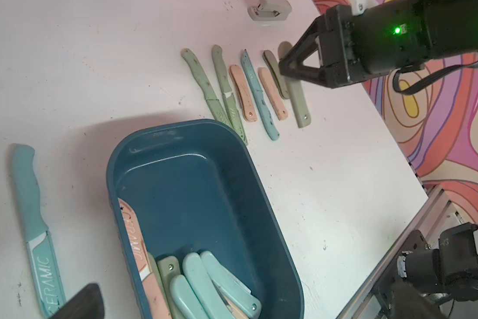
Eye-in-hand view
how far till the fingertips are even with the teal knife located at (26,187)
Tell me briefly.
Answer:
Close to 0.162 meters.
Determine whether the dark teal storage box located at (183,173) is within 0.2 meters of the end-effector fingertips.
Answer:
No
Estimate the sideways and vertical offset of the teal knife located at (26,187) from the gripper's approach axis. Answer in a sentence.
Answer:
The alignment correction needed for the teal knife located at (26,187) in gripper coordinates is 0.205 meters to the left and 0.077 meters down.
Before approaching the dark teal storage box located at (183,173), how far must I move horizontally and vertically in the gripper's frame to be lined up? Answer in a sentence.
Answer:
It's 0.075 meters to the left and 0.115 meters down.
